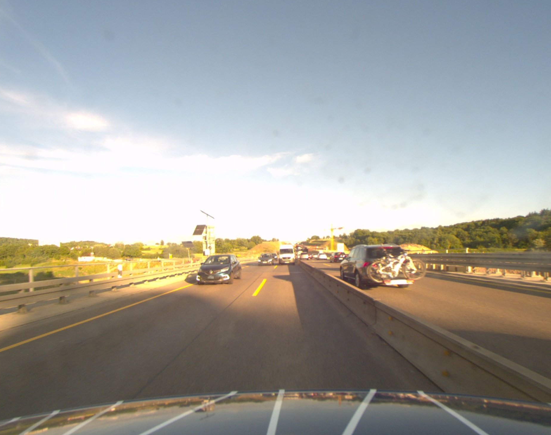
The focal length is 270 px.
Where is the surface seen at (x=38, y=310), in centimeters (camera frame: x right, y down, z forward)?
(-735, 288, 823)

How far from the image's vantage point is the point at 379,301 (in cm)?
830

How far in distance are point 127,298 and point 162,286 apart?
10.6ft

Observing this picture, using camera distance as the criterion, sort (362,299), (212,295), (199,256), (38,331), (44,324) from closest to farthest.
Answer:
1. (362,299)
2. (38,331)
3. (44,324)
4. (212,295)
5. (199,256)

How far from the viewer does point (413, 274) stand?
7675 mm

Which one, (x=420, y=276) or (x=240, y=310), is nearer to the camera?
(x=420, y=276)

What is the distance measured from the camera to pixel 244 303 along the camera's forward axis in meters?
8.75

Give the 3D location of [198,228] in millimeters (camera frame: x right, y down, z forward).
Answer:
(-8444, 1216, 29976)

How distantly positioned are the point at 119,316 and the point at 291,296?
5576 mm

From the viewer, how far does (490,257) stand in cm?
1268

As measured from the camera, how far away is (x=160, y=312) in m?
7.87

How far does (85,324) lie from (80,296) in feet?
9.18

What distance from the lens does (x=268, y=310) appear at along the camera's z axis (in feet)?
24.7

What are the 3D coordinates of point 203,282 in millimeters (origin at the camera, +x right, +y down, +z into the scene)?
(-3511, 3170, 12943)

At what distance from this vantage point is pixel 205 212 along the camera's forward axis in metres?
30.0

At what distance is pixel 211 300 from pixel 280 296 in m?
2.54

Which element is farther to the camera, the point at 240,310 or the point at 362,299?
the point at 240,310

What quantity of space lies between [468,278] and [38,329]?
1702cm

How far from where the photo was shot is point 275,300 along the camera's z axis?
920cm

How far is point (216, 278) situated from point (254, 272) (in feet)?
32.2

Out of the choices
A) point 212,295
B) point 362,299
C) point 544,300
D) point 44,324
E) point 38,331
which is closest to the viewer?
point 362,299

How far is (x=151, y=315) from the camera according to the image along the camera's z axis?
24.7 feet

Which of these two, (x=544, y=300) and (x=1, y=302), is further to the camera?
(x=544, y=300)
